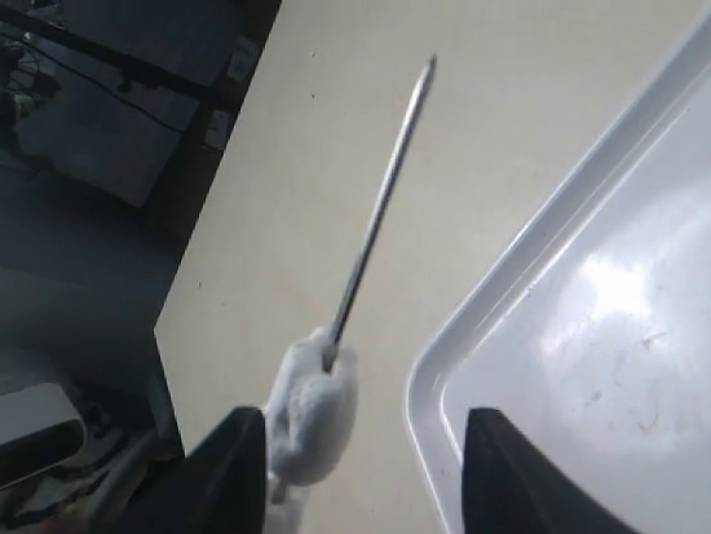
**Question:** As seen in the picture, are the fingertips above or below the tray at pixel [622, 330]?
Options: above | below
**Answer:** below

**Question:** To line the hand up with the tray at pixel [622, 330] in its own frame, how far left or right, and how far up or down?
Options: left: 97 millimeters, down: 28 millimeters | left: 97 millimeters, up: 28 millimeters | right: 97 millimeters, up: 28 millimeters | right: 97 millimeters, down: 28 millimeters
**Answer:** right: 97 millimeters, down: 28 millimeters

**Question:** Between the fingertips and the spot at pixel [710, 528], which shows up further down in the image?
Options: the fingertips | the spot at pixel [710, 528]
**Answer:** the spot at pixel [710, 528]

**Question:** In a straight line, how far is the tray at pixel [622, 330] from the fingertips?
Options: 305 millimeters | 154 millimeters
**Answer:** 154 millimeters

